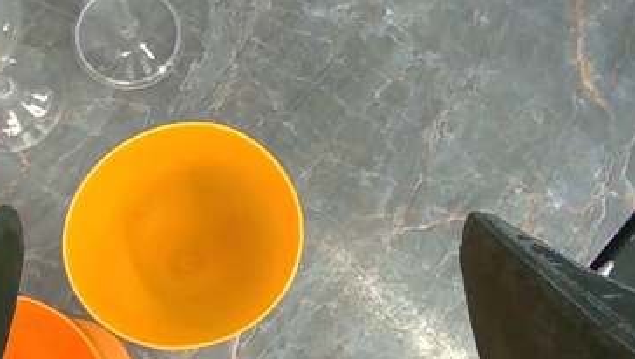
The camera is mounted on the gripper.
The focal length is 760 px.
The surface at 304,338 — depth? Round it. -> 43 cm.
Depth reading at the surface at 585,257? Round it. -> About 47 cm.
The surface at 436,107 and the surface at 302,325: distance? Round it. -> 16 cm
